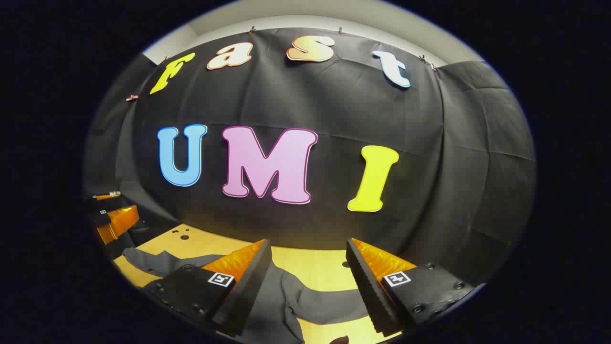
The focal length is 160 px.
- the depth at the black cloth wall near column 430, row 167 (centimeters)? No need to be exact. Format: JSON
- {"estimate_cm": 58}
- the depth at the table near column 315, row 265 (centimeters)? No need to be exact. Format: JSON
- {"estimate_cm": 57}
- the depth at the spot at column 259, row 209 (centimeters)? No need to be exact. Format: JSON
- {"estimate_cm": 59}
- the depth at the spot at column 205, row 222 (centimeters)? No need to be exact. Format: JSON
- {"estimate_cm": 63}
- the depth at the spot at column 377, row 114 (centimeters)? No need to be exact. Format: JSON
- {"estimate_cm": 52}
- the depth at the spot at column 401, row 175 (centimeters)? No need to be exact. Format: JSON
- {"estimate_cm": 58}
